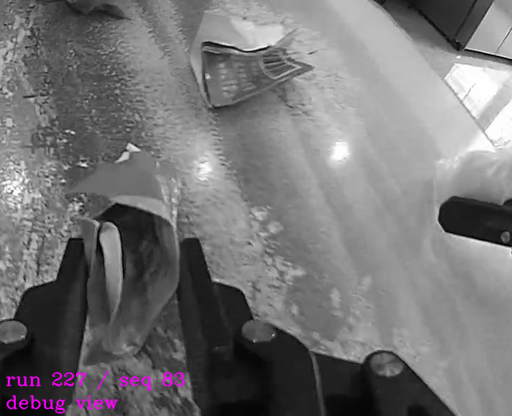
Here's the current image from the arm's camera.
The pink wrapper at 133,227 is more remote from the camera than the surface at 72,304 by 0.028 metres.
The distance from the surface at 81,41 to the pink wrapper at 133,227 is 0.158 metres.
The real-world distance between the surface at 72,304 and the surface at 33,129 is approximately 0.122 metres.
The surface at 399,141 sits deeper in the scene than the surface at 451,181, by 0.066 metres.
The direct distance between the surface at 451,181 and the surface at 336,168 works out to 0.066 metres.
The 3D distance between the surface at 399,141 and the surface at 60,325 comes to 0.253 metres.
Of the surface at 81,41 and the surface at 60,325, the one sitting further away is the surface at 81,41.
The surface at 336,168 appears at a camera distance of 0.237 metres.
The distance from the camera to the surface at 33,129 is 0.173 metres.
